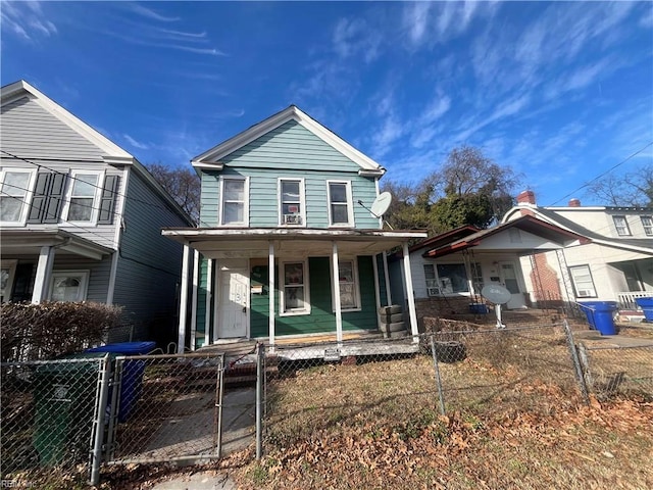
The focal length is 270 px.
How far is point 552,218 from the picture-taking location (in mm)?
16031

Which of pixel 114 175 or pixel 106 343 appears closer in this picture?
pixel 106 343

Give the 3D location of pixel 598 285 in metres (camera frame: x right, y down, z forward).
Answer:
(13.95, 2.07, 13.60)

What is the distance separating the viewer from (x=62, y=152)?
864 centimetres

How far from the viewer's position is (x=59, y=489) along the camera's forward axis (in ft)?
8.45

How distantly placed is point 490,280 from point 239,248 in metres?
10.7

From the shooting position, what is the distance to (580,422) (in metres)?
3.55

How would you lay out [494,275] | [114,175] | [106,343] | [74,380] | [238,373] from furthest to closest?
[494,275] > [114,175] > [106,343] > [238,373] > [74,380]

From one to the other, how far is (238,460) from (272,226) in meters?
6.46

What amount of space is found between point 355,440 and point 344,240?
4.80 meters

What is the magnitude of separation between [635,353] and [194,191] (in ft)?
90.7

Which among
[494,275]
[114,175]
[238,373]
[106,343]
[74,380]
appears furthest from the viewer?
[494,275]

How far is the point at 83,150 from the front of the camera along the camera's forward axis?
8.71m

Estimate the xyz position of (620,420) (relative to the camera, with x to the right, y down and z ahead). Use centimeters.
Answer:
(397, 236, 357)

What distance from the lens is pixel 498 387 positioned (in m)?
4.76

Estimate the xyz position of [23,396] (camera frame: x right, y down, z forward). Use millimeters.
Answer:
(-3728, 1867, 3268)

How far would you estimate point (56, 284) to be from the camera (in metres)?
7.75

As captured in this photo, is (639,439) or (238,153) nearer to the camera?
(639,439)

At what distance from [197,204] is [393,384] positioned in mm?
24359

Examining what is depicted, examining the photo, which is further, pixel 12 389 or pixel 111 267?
pixel 111 267

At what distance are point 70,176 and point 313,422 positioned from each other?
1039 centimetres

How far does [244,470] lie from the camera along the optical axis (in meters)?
2.88

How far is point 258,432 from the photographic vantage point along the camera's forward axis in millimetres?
3033
